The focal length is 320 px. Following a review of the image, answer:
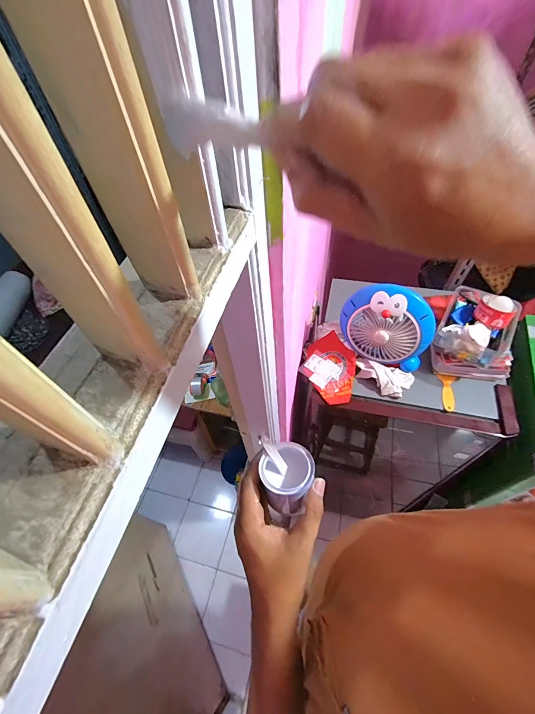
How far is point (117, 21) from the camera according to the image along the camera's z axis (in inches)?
5.46

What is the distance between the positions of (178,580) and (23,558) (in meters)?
2.07

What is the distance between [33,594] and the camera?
14.9 cm

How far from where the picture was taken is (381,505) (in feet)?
6.87

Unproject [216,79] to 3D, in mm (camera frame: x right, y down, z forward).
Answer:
(-40, -216, 252)

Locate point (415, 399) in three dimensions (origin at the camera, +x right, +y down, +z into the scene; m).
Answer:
(0.415, 0.119, 0.908)

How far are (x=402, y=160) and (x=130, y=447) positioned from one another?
0.673 ft

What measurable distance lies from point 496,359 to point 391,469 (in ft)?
4.75

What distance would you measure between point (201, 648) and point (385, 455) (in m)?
1.54

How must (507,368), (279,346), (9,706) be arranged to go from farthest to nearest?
(507,368)
(279,346)
(9,706)

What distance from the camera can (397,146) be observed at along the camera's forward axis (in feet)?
0.39

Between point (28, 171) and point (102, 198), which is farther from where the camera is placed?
point (102, 198)

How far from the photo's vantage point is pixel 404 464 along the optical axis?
2.13 metres

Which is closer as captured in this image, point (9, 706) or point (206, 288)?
point (9, 706)

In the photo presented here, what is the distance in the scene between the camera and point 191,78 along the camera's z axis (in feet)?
0.67

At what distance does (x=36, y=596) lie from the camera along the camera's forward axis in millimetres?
151

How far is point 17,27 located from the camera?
5.56 inches

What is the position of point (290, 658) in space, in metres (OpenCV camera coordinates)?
(0.020, 0.260, 0.280)

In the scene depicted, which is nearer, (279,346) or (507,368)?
(279,346)

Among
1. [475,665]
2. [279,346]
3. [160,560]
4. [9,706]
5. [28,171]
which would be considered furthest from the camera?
[160,560]

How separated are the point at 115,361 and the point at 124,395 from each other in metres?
0.03

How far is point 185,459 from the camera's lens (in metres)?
2.23

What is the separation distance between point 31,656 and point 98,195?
0.25 m
